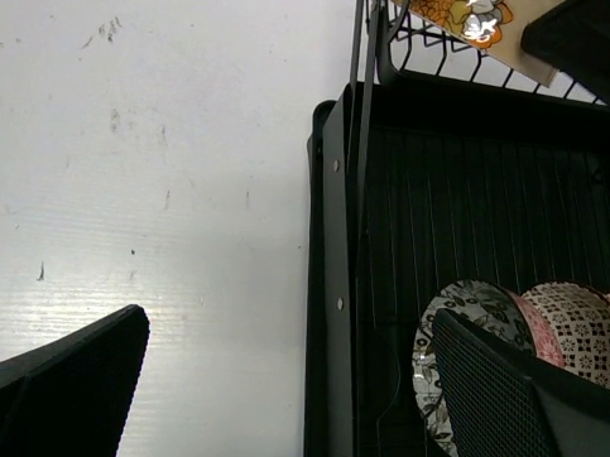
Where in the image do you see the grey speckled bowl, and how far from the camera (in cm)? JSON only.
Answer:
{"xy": [486, 304], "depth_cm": 33.6}

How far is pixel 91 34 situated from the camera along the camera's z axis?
42.6 centimetres

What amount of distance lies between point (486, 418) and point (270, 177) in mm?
342

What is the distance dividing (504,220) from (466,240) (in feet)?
0.143

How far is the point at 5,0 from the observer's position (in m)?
0.416

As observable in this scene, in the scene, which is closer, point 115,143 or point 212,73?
point 115,143

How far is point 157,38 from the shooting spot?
440mm

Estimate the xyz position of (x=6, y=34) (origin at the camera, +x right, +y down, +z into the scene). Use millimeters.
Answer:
(-242, -157, 408)

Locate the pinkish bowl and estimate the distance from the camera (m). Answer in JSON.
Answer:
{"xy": [542, 331], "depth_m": 0.272}

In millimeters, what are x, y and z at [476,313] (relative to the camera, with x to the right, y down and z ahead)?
(122, 60, 346)

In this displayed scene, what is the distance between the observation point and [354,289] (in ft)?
0.979

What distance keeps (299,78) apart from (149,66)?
0.132m

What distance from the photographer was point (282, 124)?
44.4cm

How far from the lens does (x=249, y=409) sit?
0.364 meters

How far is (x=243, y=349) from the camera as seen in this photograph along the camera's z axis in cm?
37.7

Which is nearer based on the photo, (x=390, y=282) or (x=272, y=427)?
(x=272, y=427)

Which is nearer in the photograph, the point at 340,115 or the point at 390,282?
the point at 340,115

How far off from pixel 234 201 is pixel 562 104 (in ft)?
0.815

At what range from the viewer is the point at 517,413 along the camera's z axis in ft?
0.285
